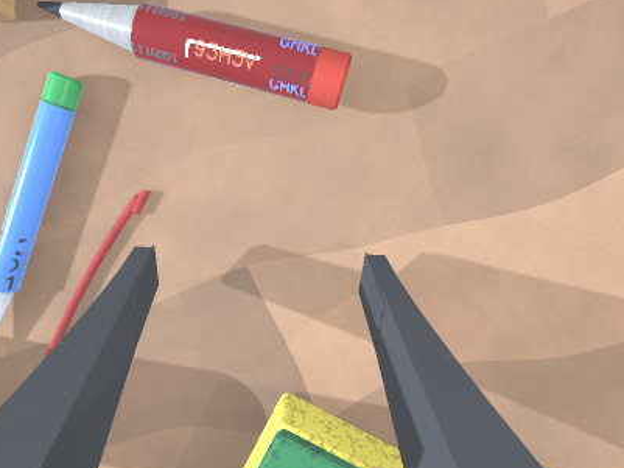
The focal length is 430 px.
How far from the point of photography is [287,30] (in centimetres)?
14.8

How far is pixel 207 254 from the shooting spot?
159 mm

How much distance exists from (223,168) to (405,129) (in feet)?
0.215

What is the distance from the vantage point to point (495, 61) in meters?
0.150

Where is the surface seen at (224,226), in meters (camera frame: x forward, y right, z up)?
(0.157, -0.033, 0.003)

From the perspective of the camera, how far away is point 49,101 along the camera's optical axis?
5.51 inches

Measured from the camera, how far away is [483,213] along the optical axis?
157 mm

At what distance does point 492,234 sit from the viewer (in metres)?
0.157

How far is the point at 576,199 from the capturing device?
0.511 ft

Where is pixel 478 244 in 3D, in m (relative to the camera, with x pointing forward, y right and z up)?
(0.158, 0.057, -0.004)

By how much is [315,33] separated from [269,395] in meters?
0.134

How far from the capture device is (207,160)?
0.505 ft
